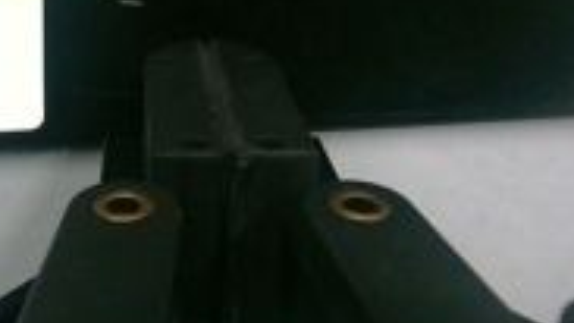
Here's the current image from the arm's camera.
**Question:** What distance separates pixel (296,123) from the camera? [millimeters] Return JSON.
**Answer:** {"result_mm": 84}

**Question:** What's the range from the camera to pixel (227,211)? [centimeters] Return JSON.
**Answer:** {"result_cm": 8.0}

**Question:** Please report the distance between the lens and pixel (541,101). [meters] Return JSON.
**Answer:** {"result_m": 0.128}

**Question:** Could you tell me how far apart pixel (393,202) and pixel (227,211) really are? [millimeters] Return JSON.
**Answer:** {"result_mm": 18}

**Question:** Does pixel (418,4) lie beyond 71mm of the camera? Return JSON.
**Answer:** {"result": true}

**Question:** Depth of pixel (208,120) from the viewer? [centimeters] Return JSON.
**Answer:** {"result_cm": 8.4}

